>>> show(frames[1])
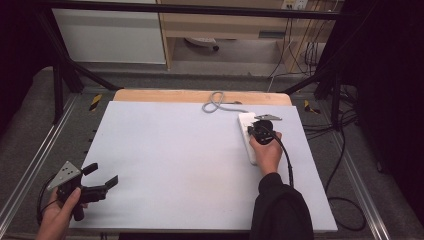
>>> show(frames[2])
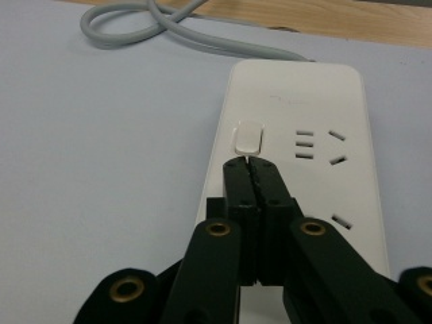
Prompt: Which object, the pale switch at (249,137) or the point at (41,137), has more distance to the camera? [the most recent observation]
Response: point at (41,137)

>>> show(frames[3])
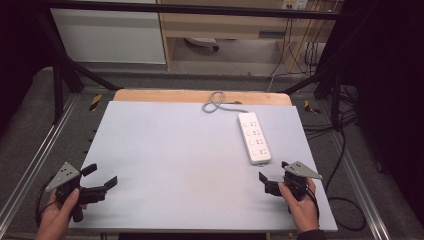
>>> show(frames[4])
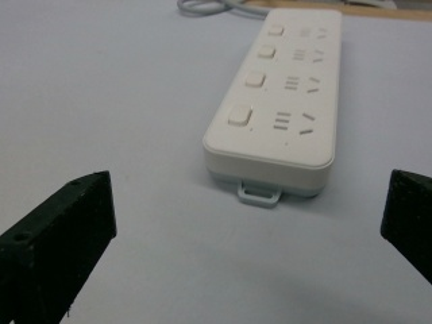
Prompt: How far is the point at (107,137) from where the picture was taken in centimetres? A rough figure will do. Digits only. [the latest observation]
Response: 22

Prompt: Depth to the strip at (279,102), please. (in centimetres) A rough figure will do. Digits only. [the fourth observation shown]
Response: 18

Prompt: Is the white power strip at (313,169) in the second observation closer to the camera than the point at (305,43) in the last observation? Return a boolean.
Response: True

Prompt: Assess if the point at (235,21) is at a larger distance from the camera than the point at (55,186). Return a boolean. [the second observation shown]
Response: True

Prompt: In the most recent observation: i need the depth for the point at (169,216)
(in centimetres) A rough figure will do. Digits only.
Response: 16

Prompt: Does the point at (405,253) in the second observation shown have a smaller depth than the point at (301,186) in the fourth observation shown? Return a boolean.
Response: True

